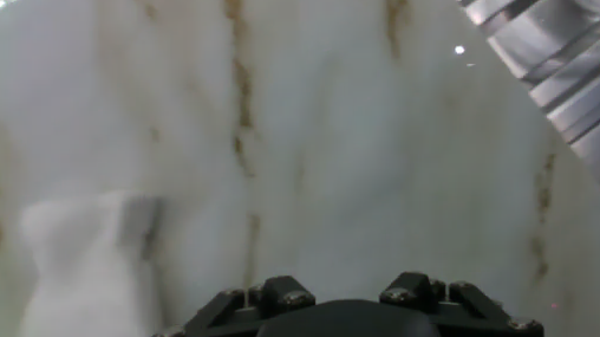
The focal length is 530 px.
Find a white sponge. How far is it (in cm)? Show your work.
Position in the image: (91, 311)
Opposite edges: (37, 271), (150, 272)
Size in pixels = √((150 − 37)² + (272 − 271)²) = 113 px
True size ≈ 6.3 cm
Depth = focal length × true size / size in pixels = 530 × 6.3 / 113 = 29.5 cm
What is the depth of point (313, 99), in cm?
30.8
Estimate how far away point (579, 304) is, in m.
0.31
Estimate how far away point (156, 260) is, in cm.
30.3
